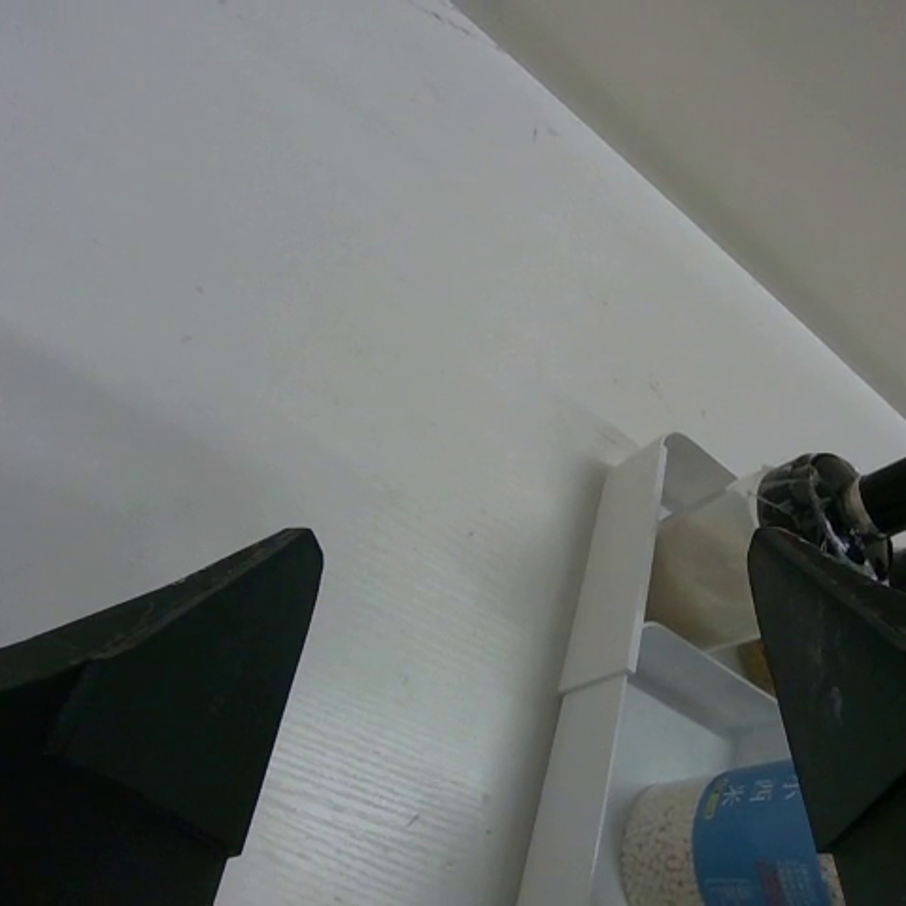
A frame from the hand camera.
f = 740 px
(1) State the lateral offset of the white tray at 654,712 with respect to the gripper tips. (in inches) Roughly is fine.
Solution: Right by 2 inches.
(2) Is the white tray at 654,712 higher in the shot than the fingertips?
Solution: No.
